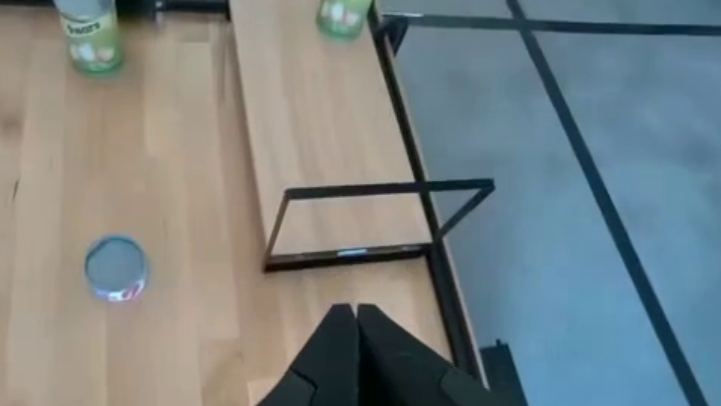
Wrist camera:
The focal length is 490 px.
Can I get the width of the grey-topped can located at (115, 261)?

6.5 cm

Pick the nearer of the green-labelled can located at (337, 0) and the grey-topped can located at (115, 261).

the grey-topped can

